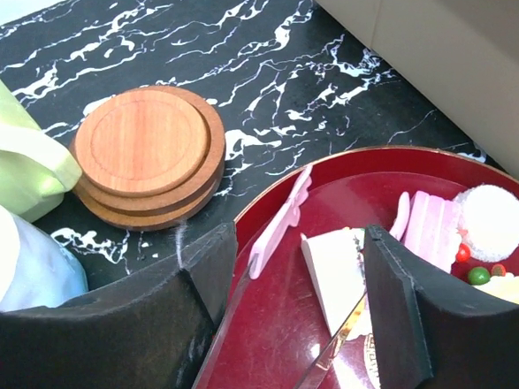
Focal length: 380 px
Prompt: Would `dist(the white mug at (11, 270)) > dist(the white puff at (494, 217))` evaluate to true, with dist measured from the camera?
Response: no

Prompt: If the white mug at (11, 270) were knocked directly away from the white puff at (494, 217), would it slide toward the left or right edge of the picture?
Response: left

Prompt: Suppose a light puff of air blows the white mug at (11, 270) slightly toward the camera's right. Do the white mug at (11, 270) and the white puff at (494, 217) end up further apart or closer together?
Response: closer together

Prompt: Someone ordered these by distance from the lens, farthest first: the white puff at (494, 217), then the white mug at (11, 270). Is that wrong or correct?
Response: correct

